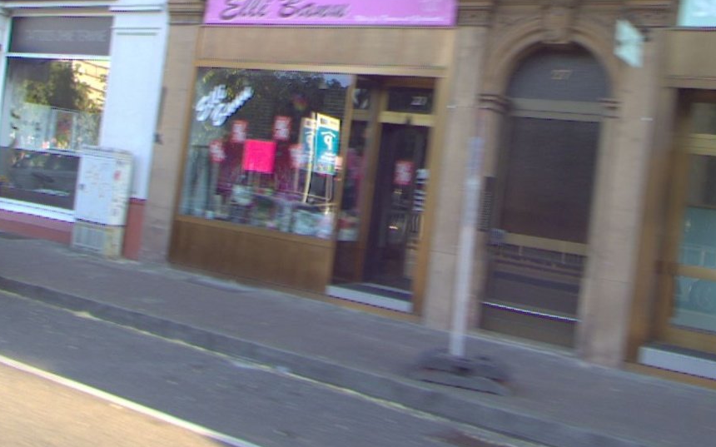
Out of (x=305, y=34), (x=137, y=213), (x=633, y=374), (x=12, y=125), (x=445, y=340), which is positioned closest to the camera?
(x=633, y=374)

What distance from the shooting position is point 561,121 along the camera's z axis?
9.03m

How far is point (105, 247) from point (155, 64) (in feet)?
8.70

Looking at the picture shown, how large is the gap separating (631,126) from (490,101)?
5.24ft

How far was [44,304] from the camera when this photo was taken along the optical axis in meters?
9.03

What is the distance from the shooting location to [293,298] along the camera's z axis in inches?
403

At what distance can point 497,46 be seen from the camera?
360 inches

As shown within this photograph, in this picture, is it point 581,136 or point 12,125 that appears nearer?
point 581,136

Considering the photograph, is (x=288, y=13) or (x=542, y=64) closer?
(x=542, y=64)

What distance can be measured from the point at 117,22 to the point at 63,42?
5.13 ft

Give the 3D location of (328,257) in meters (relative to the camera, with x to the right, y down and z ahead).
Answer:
(-0.36, 0.40, 10.14)

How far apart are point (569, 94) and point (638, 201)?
1493mm

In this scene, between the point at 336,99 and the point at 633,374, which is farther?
the point at 336,99

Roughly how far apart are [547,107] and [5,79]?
972 cm

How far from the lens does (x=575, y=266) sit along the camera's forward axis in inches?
350

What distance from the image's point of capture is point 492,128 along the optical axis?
9.24 metres

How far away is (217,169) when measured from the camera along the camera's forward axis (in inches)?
479

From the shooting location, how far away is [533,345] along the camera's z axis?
8.85m

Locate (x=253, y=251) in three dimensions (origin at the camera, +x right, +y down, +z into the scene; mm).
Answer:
(-1361, 353, 10750)

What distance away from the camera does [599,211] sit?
850cm

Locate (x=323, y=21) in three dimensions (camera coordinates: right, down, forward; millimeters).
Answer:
(-436, -2463, 10307)

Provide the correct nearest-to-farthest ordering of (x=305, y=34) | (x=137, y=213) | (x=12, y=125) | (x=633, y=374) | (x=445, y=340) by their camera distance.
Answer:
(x=633, y=374) → (x=445, y=340) → (x=305, y=34) → (x=137, y=213) → (x=12, y=125)

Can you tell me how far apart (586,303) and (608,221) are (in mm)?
856
